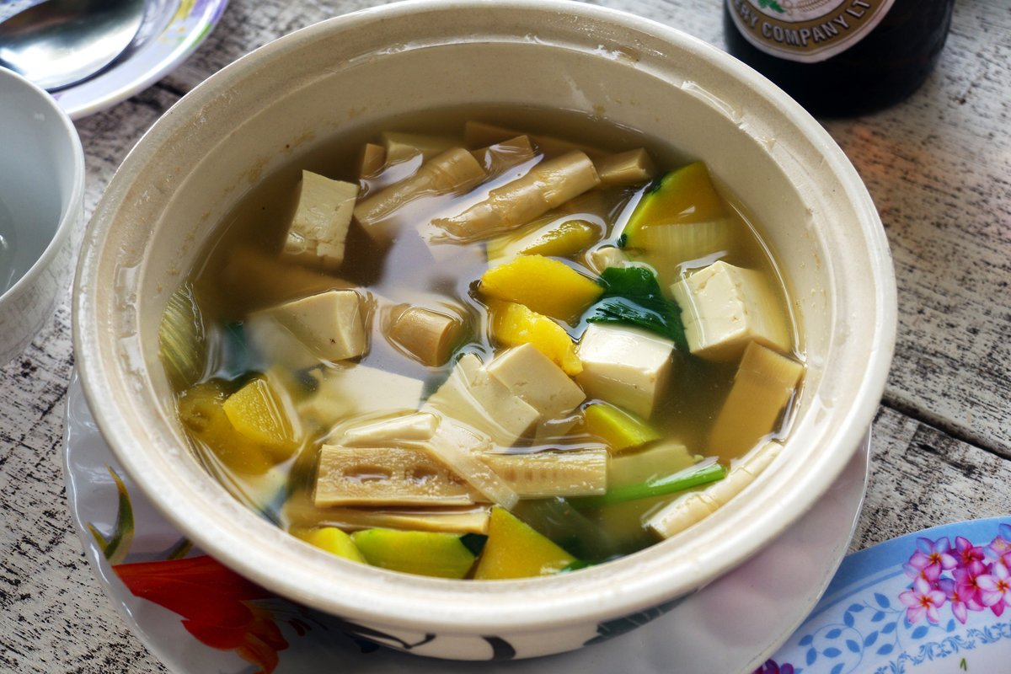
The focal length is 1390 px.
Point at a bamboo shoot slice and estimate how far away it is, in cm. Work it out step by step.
Position in the image: (522, 198)
Endpoints: (444, 234), (591, 166)
Apparent span = sqrt((591 - 444)^2 + (234 - 166)^2) = 162 px
Actual span ≈ 4.7 cm
Distance = focal length * actual span / apparent span = 1390 * 4.7 / 162 = 40.3 cm
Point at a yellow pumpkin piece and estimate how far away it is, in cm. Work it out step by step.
Position in the image: (414, 552)
Endpoints: (350, 538), (473, 561)
Apparent span = sqrt((473 - 350)^2 + (561 - 538)^2) = 125 px
Actual span ≈ 3.0 cm
Distance = focal length * actual span / apparent span = 1390 * 3.0 / 125 = 33.4 cm
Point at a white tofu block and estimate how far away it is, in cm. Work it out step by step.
Position in the image: (359, 394)
Endpoints: (298, 405), (424, 385)
Apparent span = sqrt((424 - 298)^2 + (405 - 385)^2) = 128 px
Actual span ≈ 3.4 cm
Distance = focal length * actual span / apparent span = 1390 * 3.4 / 128 = 36.9 cm
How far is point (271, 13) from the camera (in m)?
0.49
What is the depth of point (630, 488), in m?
0.35
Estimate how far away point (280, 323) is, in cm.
37.7
